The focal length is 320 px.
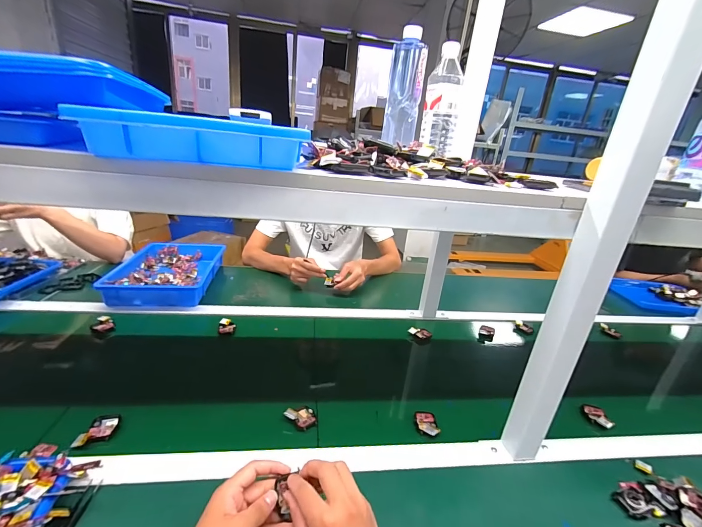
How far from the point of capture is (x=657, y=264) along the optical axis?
4.555ft

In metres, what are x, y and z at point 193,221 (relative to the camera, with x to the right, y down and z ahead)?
(-1.224, -0.327, 2.509)

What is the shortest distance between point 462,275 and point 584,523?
203.6cm

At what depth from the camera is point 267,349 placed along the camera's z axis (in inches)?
47.98

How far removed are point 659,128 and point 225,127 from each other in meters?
0.446

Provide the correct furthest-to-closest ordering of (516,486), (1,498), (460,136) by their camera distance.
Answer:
(460,136)
(516,486)
(1,498)

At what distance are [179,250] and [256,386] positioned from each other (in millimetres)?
556

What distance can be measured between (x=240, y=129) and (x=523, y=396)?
530 millimetres

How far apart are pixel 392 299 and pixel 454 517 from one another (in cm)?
87.7

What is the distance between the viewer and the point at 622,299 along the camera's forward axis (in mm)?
1170

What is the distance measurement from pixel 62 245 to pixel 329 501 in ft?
3.943

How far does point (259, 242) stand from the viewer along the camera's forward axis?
1147mm

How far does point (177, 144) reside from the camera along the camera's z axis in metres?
0.314

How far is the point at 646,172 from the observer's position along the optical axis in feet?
1.164

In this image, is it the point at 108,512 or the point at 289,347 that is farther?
the point at 289,347

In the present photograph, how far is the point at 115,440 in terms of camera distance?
18.91 inches

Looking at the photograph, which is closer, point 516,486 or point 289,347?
point 516,486

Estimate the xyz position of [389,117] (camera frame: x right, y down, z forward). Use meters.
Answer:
(0.071, -0.268, 0.594)

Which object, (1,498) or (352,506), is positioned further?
(1,498)

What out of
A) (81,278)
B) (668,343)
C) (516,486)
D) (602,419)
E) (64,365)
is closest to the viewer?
(516,486)

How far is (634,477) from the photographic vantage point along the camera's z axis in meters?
0.498

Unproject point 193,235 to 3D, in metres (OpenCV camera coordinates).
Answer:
(-1.224, -0.214, 2.517)

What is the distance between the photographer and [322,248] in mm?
1231
